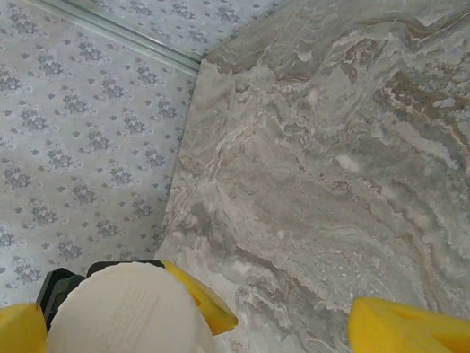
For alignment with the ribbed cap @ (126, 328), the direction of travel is left.
